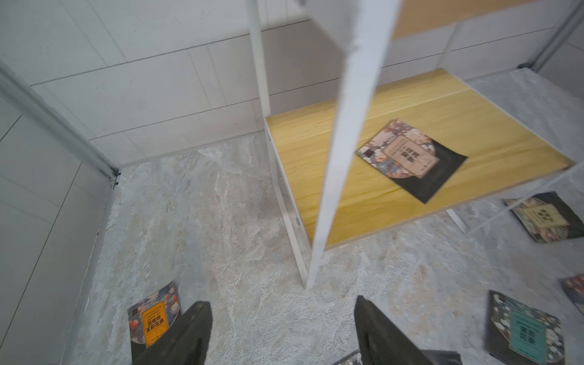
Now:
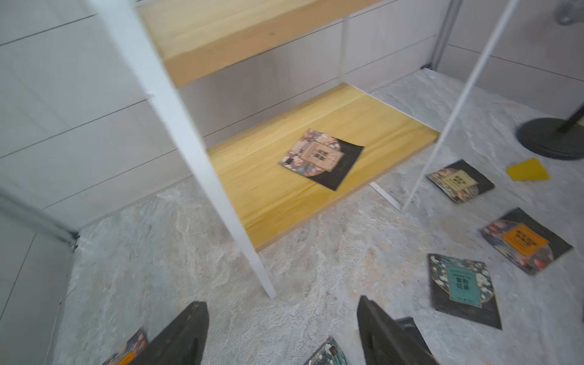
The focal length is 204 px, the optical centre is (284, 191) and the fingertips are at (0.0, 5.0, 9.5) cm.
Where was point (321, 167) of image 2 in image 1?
[409, 170]
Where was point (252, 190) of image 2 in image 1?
[321, 178]
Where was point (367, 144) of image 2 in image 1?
[470, 154]
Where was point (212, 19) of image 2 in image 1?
out of view
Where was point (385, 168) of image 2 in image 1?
[493, 191]
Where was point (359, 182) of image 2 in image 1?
[457, 200]
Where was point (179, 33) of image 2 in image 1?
out of view
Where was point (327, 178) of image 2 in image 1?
[415, 186]
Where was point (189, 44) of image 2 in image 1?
out of view
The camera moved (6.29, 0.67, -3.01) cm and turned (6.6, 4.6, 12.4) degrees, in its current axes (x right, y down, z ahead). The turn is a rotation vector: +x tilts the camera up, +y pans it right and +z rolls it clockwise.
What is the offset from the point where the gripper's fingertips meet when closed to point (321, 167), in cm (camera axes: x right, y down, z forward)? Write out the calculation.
Same point in image 1: (409, 170)
Lens distortion: small
Corrected for the turn = (409, 170) rotated by (-6.6, -4.6, -12.4) degrees = (382, 171)
Parallax in x = 382 - 321 = 61 px
Pixels from centre = 382 - 284 = 98 px
Depth = (focal length * move right - pixels from centre * move ahead) / parallax = (204 * 6.29 - 98 * (-3.01)) / 61 = (1283.16 - (-294.98)) / 61 = 1578.14 / 61 = 25.9 cm
Right of the camera ≈ 4.8 cm
Down from the camera ≈ -2.9 cm
Offset = (right, down, depth) - fingertips = (4.8, -2.9, 25.9) - (0.0, 5.0, 9.5) = (4.8, -7.9, 16.4) cm
Between the fingers? no
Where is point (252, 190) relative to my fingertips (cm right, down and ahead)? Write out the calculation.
Same point in image 1: (321, 178)
Lens distortion: small
Corrected for the turn = (321, 178) rotated by (-6.6, -4.6, -12.4) degrees = (303, 196)
Parallax in x = 303 - 252 = 51 px
Pixels from centre = 303 - 284 = 19 px
Depth = (focal length * move right - pixels from centre * move ahead) / parallax = (204 * 6.29 - 19 * (-3.01)) / 51 = (1283.16 - (-57.19)) / 51 = 1340.35 / 51 = 26.3 cm
Right of the camera = (x - centre x) * depth / focal length = (252 - 284) * 26.3 / 204 = -4.1 cm
Down from the camera = (y - centre y) * depth / focal length = (190 - 191) * 26.3 / 204 = -0.1 cm
Offset = (right, down, depth) - fingertips = (-4.1, -0.1, 26.3) - (0.0, 5.0, 9.5) = (-4.1, -5.1, 16.8) cm
Between the fingers? no
